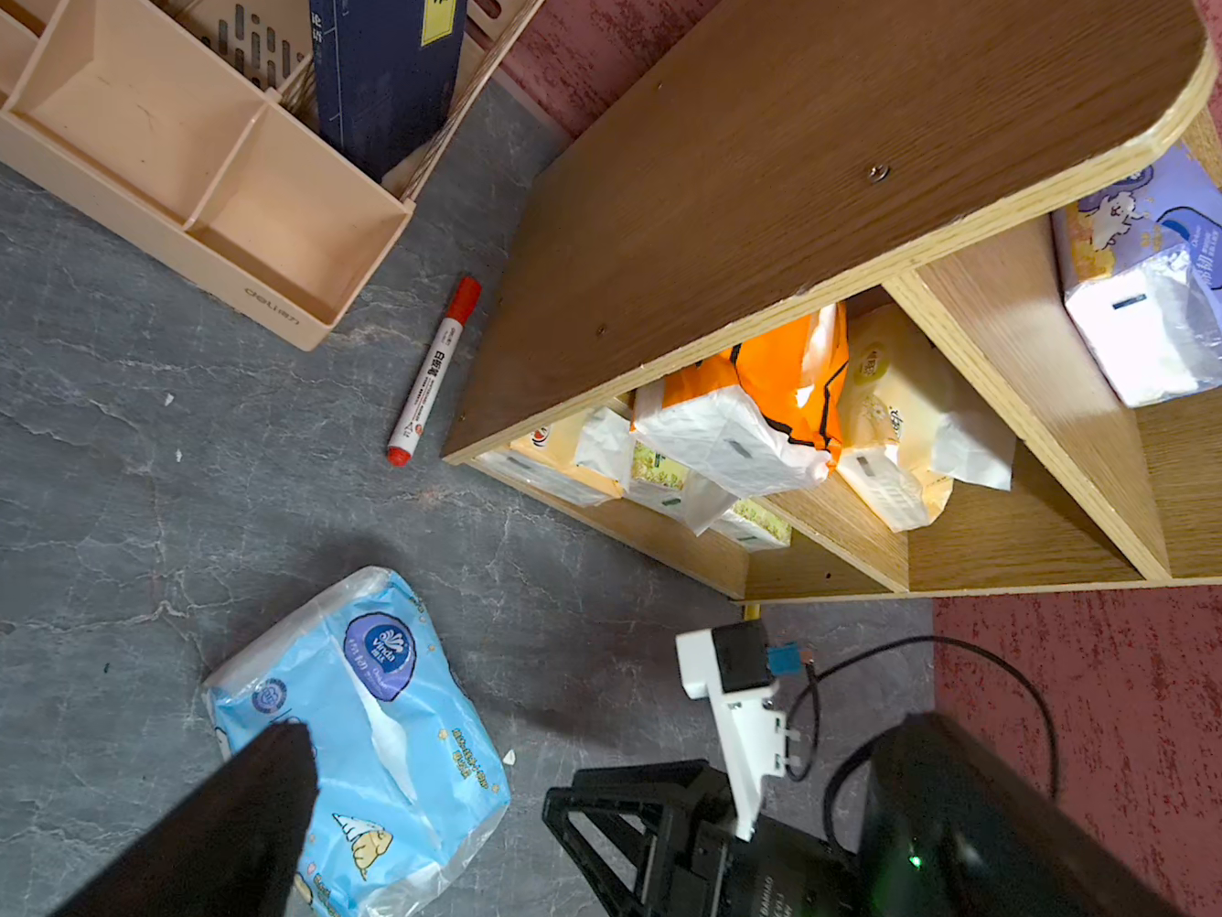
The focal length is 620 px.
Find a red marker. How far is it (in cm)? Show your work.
Pixel: (423, 396)
Edge pixels: (394, 464), (473, 279)
Apparent size = sqrt((473 - 394)^2 + (464 - 279)^2) = 201 px
Actual size: about 14.3 cm
Depth = focal length * actual size / apparent size = 620 * 14.3 / 201 = 44.1 cm
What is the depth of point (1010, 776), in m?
0.078
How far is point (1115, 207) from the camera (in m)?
0.327
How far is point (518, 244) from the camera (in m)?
0.506
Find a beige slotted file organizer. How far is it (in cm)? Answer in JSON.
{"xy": [123, 72], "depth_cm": 31.9}
